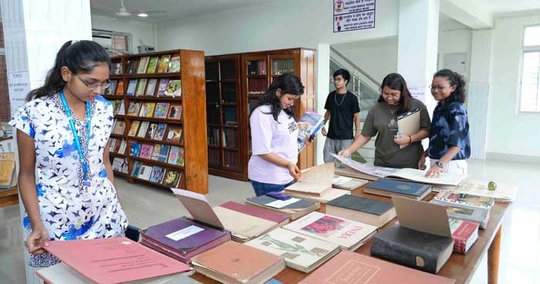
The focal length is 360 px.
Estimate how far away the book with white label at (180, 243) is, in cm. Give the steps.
Edges: (140, 242), (230, 235)
Real size ≈ 30.3 cm
Apparent size = √((230 - 140)² + (242 - 235)²) = 90 px
Depth = focal length · real size / apparent size = 360 · 30.3 / 90 = 121.2 cm
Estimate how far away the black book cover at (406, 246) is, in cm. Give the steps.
Edges: (371, 238), (449, 257)
Real size ≈ 24.3 cm
Apparent size = √((449 - 371)² + (257 - 238)²) = 80 px
Depth = focal length · real size / apparent size = 360 · 24.3 / 80 = 109.3 cm
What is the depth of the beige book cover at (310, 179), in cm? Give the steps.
Edges: (285, 190), (334, 175)
Real size ≈ 26.1 cm
Apparent size = √((334 - 285)² + (190 - 175)²) = 51 px
Depth = focal length · real size / apparent size = 360 · 26.1 / 51 = 184.2 cm
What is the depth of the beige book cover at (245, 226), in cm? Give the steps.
Edges: (212, 208), (277, 226)
Real size ≈ 25.3 cm
Apparent size = √((277 - 212)² + (226 - 208)²) = 67 px
Depth = focal length · real size / apparent size = 360 · 25.3 / 67 = 135.9 cm
